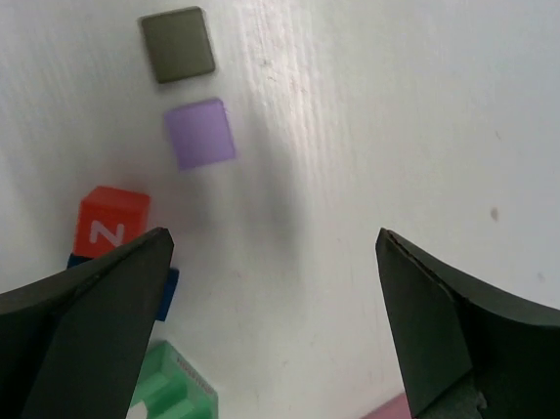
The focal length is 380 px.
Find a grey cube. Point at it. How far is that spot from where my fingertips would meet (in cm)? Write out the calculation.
Where the fingertips would meet: at (273, 238), depth ≈ 14.9 cm
Grey cube: at (177, 44), depth ≈ 17.2 cm
Ahead = object depth − fingertip depth = 17.2 − 14.9 = 2.3 cm
Right of the fingertips ≈ -4.5 cm
Down from the fingertips ≈ -8.5 cm
Total distance = √(ahead² + right² + down²) = √(2.3² + (-4.5)² + (-8.5)²) = 9.9 cm
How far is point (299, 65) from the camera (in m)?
0.21
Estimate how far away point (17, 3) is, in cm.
18.1
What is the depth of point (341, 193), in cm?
24.0
